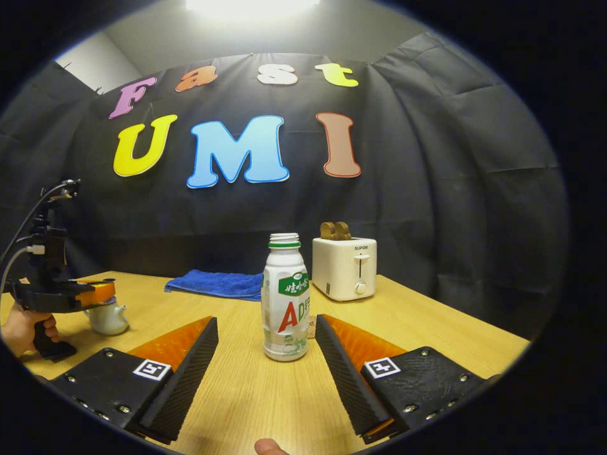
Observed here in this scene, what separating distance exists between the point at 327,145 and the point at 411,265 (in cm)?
57.5

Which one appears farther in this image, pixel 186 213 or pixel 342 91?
pixel 342 91

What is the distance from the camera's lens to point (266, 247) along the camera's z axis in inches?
24.85

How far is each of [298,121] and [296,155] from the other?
166 millimetres

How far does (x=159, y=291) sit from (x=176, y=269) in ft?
0.53

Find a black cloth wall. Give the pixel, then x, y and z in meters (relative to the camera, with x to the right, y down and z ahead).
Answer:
(429, 189), at (0.509, -0.167, 0.681)

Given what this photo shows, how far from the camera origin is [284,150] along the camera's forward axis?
631 millimetres

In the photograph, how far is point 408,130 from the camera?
0.70 meters

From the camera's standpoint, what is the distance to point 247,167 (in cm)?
60.4

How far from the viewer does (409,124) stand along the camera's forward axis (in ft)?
2.31

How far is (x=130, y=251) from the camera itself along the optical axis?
0.55 metres

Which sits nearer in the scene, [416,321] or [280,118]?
[416,321]

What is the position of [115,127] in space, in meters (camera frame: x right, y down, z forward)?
(-0.852, -0.570, 0.525)

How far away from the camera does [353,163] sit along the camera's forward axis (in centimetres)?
68.6

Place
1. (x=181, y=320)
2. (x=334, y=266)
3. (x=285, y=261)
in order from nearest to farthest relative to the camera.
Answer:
(x=285, y=261) → (x=181, y=320) → (x=334, y=266)

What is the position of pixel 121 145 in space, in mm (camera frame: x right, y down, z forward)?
(-737, -413, 519)

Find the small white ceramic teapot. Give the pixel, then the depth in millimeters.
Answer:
(107, 319), 174 millimeters

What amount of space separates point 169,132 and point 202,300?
0.69 m

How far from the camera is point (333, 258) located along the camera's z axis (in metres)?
0.46
